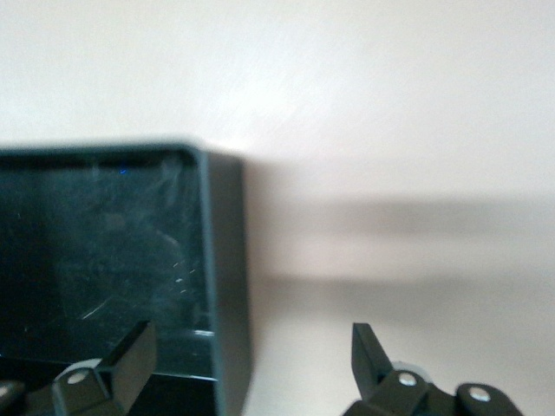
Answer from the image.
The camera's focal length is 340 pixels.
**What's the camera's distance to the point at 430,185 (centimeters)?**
26.1 centimeters

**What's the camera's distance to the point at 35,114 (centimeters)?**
31.8 centimeters

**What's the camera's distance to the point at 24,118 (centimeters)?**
32.0 centimeters

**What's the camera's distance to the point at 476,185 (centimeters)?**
25.4 centimeters

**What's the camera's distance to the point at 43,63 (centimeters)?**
30.7 centimeters

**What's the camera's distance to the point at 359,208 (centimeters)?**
27.4 centimeters

